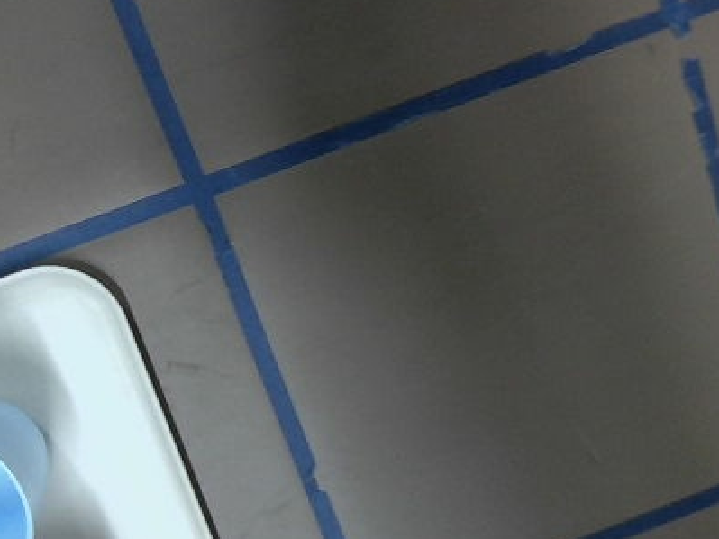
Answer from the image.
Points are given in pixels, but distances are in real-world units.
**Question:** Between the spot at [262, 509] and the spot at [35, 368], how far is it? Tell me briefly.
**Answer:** About 5.2 inches.

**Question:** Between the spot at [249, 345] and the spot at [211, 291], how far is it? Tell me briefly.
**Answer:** About 1.3 inches.

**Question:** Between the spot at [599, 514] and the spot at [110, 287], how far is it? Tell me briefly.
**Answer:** About 10.8 inches.

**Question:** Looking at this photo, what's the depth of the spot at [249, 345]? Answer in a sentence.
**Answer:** I'd say 15.8 inches.

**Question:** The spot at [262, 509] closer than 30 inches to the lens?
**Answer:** Yep

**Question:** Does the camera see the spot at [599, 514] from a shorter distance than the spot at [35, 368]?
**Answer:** Nope

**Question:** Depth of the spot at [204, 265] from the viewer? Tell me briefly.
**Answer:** Estimated at 15.5 inches.

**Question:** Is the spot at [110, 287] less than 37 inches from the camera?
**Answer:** Yep

